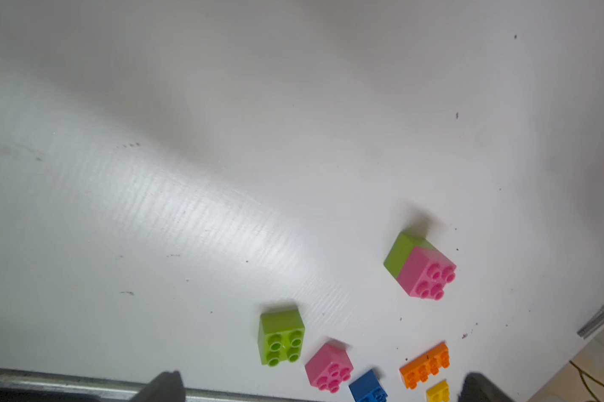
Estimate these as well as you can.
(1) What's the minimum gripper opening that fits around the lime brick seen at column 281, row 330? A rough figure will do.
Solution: 34 mm
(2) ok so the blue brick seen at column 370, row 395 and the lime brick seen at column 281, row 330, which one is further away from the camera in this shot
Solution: The blue brick
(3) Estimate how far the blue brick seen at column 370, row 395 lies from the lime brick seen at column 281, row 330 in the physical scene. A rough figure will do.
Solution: 157 mm
